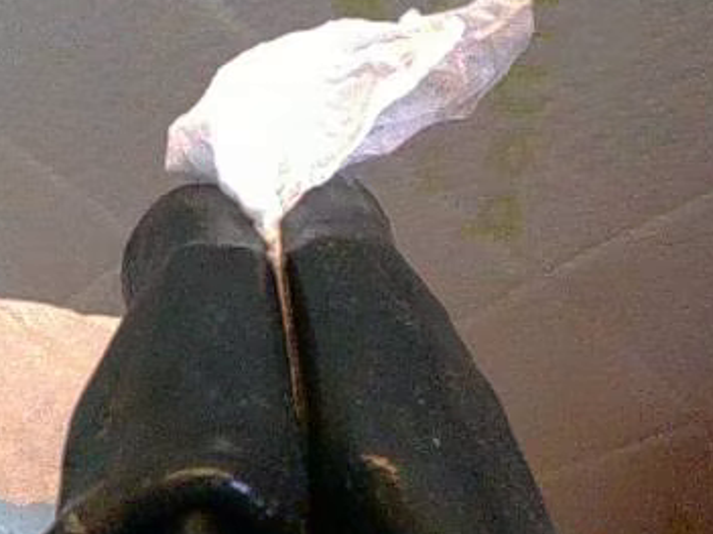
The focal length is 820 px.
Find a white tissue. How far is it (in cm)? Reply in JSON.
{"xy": [328, 98], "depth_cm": 9.3}
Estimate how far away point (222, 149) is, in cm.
8.7
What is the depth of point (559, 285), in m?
0.266
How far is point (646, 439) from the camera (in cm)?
30.6
